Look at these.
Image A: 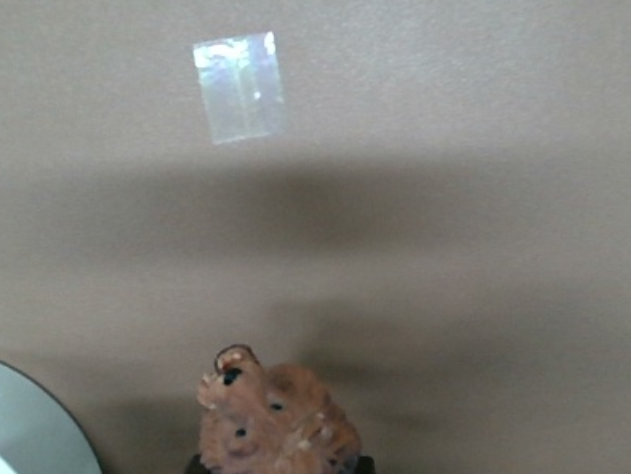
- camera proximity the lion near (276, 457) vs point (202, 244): The lion near (276, 457)
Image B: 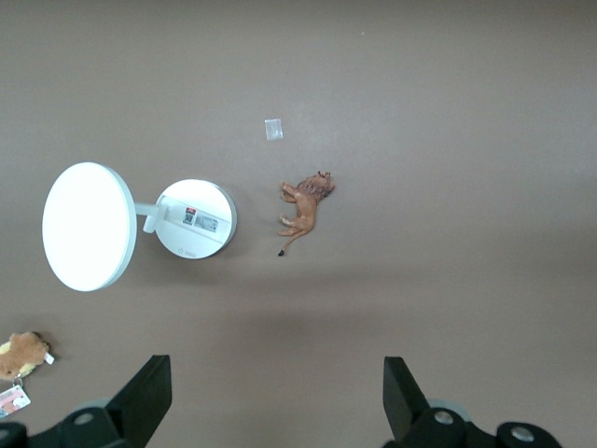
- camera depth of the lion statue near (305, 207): 54 centimeters
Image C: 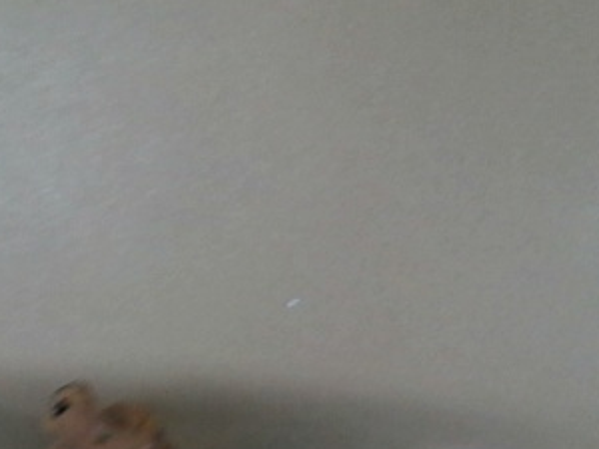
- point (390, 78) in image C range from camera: 25 centimeters
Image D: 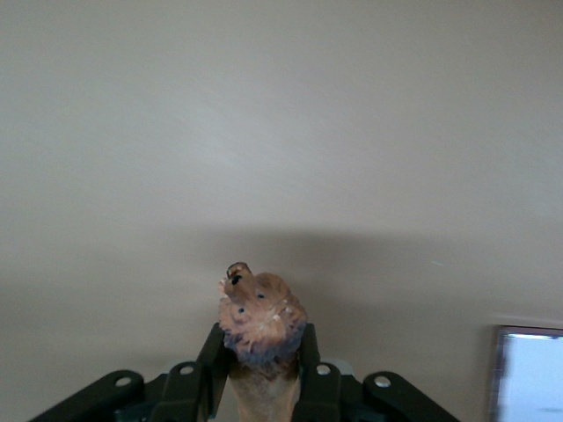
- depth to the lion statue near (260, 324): 14 centimeters
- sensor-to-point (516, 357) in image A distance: 20 centimeters
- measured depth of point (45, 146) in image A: 19 centimeters
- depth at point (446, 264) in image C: 25 centimeters
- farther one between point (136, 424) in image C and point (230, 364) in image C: Point (230, 364) in image C
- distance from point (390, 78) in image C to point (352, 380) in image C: 9 centimeters
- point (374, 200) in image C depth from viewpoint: 24 centimeters
